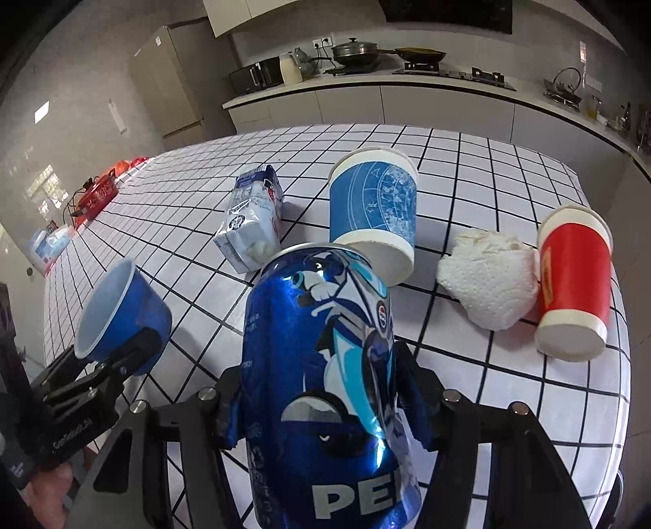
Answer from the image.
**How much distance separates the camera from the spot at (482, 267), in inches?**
4.8 in

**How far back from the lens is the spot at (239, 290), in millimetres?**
195 mm

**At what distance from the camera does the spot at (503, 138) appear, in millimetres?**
956 mm

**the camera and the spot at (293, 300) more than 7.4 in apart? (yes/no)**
no

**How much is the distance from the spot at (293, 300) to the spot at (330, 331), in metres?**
0.017 m

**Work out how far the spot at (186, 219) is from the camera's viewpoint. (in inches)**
11.7 in

